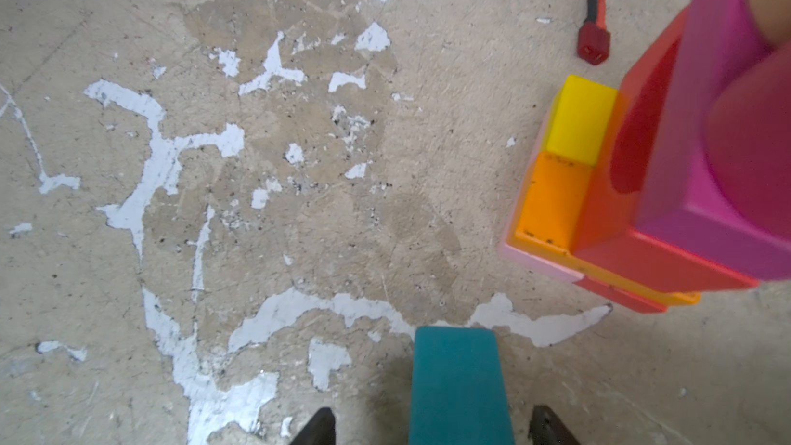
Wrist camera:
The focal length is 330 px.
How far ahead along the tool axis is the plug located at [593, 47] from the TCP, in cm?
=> 9.6 cm
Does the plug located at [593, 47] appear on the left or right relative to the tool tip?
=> Right
